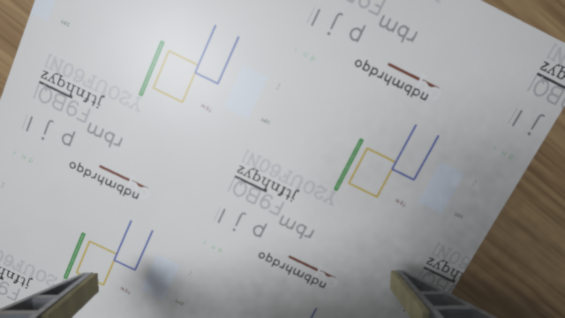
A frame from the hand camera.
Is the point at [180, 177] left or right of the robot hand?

left

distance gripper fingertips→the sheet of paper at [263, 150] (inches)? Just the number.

2.0

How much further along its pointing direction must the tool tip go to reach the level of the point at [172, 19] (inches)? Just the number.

0.9

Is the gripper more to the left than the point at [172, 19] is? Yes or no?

No

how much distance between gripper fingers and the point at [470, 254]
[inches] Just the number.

3.8

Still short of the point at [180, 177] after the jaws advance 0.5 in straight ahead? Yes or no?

Yes

